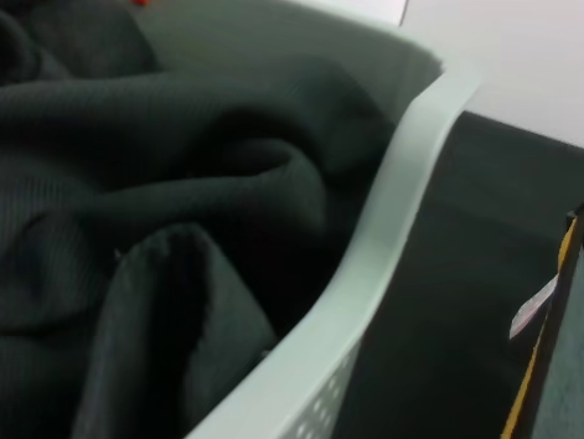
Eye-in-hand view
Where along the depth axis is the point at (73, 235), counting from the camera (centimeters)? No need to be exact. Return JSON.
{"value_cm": 15}
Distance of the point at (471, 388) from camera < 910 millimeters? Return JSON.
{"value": true}
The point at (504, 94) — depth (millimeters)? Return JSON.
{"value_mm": 815}
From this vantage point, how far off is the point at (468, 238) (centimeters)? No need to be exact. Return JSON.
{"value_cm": 57}
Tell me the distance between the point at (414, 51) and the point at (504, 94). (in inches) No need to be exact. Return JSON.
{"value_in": 26}
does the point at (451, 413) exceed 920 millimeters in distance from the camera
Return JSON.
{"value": false}
